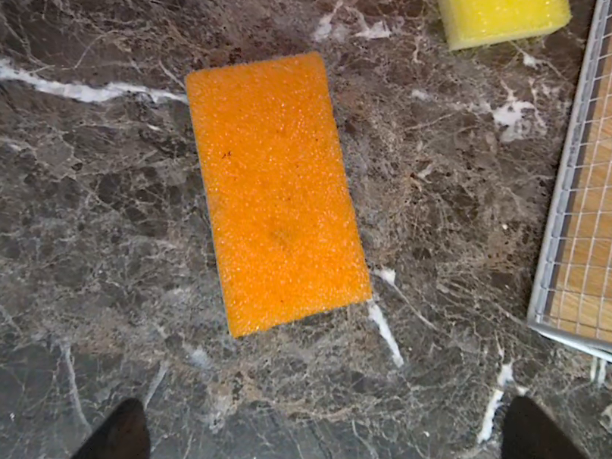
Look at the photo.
**Question:** The spot at pixel (208, 126) is how far from the camera in inches?
**Answer:** 9.3

**Question:** Checking: how far is the spot at pixel (310, 338) from my camera right now in inches?
**Answer:** 10.4

**Question:** Find the distance between the spot at pixel (229, 306) and the camera. In inches, please.
**Answer:** 9.4

**Question:** For this image, determine the depth of the spot at pixel (186, 236). In inches, please.
**Answer:** 10.1

**Question:** Can you tell how far the spot at pixel (355, 293) is from the camera in inches?
**Answer:** 9.7

**Question:** How much distance separates the camera from the spot at pixel (323, 94) in inches?
**Answer:** 9.7

